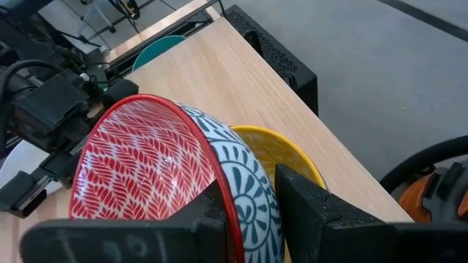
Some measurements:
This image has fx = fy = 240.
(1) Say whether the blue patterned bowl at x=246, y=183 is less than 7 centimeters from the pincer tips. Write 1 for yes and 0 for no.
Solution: 1
